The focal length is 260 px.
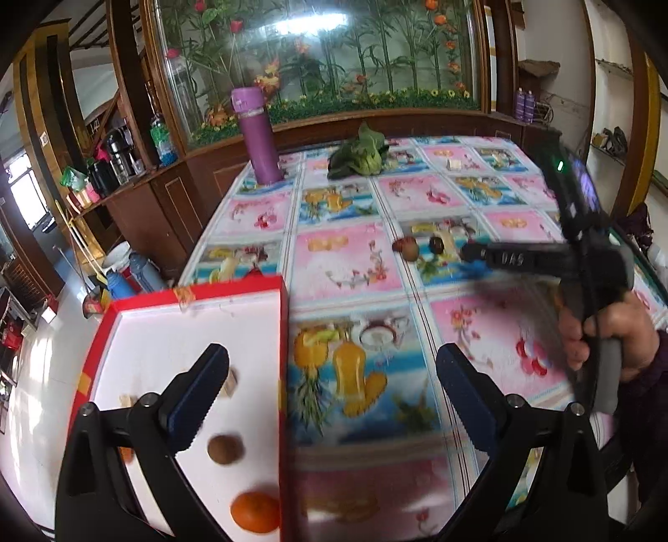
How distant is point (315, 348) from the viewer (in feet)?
0.75

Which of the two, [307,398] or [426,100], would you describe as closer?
[307,398]

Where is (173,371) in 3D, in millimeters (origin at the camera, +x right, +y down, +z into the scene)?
(-157, 96, 207)

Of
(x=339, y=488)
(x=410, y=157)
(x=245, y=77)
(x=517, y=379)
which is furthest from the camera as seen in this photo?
(x=245, y=77)

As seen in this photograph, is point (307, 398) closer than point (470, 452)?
No

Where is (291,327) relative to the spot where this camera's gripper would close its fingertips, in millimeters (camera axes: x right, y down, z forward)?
(-39, 18, 118)

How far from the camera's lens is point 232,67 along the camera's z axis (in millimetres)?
919

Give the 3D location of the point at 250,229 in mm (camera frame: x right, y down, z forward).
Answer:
(-130, -74, 394)

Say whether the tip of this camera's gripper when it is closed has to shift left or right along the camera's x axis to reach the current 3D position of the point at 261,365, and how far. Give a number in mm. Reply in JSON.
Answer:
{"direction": "left", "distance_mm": 60}

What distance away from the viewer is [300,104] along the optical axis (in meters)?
1.13

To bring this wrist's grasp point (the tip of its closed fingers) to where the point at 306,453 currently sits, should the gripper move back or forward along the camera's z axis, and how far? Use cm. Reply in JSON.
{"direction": "forward", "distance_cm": 2.5}

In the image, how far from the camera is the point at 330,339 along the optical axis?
0.764ft

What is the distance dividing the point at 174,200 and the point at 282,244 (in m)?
1.26

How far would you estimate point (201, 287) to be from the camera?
0.25 meters

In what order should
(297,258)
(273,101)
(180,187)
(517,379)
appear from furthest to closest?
(180,187)
(273,101)
(297,258)
(517,379)

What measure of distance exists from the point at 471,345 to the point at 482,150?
0.56m

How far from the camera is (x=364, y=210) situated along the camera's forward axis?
0.38m

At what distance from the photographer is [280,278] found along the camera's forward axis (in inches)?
9.72

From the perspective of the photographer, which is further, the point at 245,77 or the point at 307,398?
the point at 245,77

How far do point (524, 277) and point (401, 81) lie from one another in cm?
135.2

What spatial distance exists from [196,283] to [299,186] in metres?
0.28

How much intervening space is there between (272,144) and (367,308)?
1.344 ft

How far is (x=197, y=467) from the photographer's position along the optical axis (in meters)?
0.14

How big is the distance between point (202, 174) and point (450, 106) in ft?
4.82

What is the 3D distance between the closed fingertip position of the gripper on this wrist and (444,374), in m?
0.06

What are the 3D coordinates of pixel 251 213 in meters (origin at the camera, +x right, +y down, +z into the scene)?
(-0.142, -0.109, 0.434)

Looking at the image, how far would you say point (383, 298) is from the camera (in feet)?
0.85
